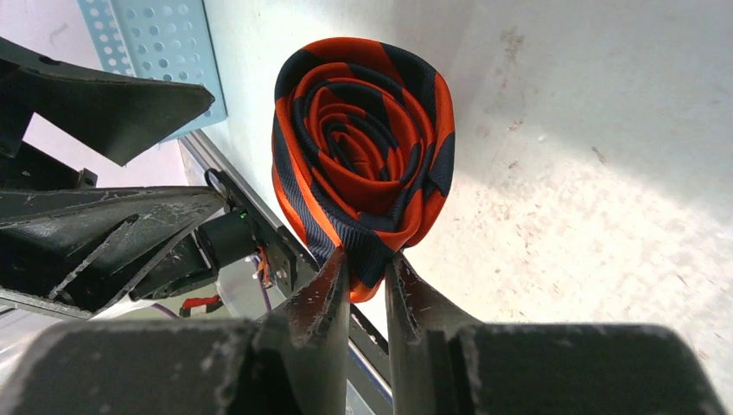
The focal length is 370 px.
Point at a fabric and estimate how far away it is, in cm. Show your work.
Location: (365, 130)
Edges: (363, 39), (363, 300)
Size in pixels = 300 − 39 = 261 px
True size ≈ 10.2 cm
Depth = focal length × true size / size in pixels = 370 × 10.2 / 261 = 14.5 cm
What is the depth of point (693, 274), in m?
0.13
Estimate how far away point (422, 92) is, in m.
0.15
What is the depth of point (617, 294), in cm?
15.6
